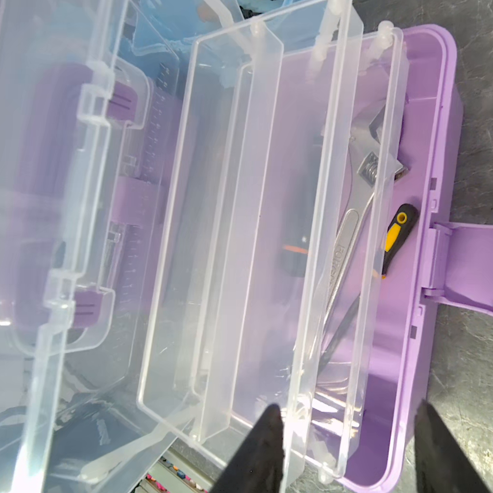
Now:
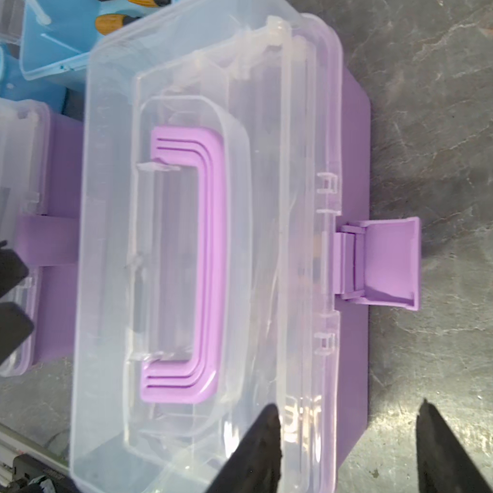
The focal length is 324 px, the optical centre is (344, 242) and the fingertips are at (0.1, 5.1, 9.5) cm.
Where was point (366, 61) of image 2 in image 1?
[464, 66]
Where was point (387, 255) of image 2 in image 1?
[474, 259]
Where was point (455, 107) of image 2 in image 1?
out of view
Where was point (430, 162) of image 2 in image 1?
out of view
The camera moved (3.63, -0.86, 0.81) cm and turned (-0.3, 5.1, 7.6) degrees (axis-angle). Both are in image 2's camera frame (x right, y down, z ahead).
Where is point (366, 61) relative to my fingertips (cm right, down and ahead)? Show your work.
Match in image 1: (464, 66)
Lens distortion: small
Corrected for the turn = (464, 66) rotated by (0.3, -5.1, -7.6) degrees = (409, 56)
Parallax in x = 409 - 366 = 43 px
Pixels from centre = 409 - 344 = 65 px
Depth = (focal length · move right - pixels from centre · move ahead) / parallax = (324 · 3.63 - 65 · 0.81) / 43 = (1176.12 - 52.65) / 43 = 1123.47 / 43 = 26.1 cm
Right of the camera ≈ 1.8 cm
Down from the camera ≈ -13.6 cm
Offset = (right, down, depth) - fingertips = (1.8, -13.6, 26.1) - (0.1, 5.1, 9.5) = (1.7, -18.7, 16.6) cm
Is that point where the fingertips would close? no
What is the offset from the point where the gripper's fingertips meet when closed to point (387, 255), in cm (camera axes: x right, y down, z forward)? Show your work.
Match in image 1: (474, 259)
Lens distortion: small
Corrected for the turn = (474, 259) rotated by (0.3, -5.1, -7.6) degrees = (443, 242)
Parallax in x = 443 - 387 = 56 px
Pixels from centre = 443 - 344 = 99 px
Depth = (focal length · move right - pixels from centre · move ahead) / parallax = (324 · 3.63 - 99 · 0.81) / 56 = (1176.12 - 80.19) / 56 = 1095.93 / 56 = 19.6 cm
Right of the camera = (x - centre x) · depth / focal length = (387 - 344) · 19.6 / 324 = 2.6 cm
Down from the camera = (y - centre y) · depth / focal length = (255 - 242) · 19.6 / 324 = 0.8 cm
Offset = (right, down, depth) - fingertips = (2.6, 0.8, 19.6) - (0.1, 5.1, 9.5) = (2.5, -4.3, 10.1) cm
Is that point where the fingertips would close? no
